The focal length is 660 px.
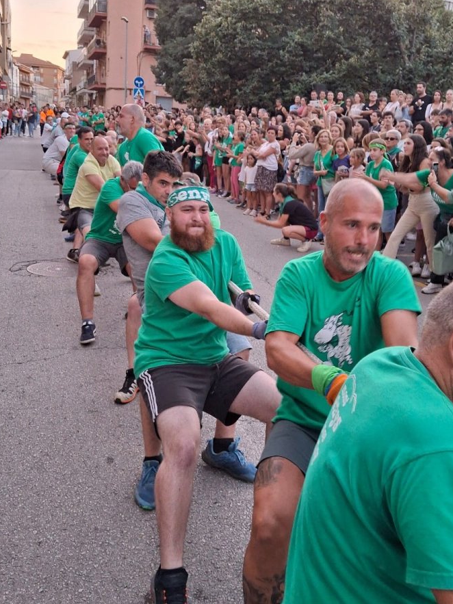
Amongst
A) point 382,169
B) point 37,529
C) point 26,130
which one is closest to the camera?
point 37,529

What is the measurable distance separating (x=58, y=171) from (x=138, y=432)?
31.9 ft

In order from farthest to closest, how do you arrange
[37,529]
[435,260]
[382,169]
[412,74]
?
[412,74], [382,169], [435,260], [37,529]

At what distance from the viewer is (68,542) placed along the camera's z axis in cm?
311

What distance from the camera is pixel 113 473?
3.75m

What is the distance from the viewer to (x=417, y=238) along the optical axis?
9.38 meters

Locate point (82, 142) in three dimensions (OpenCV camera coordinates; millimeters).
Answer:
(-1961, -2173, 9014)

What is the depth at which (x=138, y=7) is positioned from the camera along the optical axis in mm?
57583

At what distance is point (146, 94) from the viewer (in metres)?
58.1

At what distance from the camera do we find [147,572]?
291 centimetres

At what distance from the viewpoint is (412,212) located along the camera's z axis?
28.9ft

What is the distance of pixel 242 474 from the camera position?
3725 millimetres

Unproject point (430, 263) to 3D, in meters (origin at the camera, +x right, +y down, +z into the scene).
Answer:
(2.60, -0.49, 8.38)

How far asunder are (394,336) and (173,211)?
138cm

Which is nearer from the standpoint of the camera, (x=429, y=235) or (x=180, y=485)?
(x=180, y=485)

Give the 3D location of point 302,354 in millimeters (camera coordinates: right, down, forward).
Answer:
(283, 195, 2452)

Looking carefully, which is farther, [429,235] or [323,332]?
[429,235]

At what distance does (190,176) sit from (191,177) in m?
0.07

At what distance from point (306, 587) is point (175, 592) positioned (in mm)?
1293

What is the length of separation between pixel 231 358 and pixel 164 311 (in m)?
0.43

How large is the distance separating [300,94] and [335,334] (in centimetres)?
2301

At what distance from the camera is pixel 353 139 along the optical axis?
11652mm

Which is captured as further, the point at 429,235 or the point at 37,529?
the point at 429,235
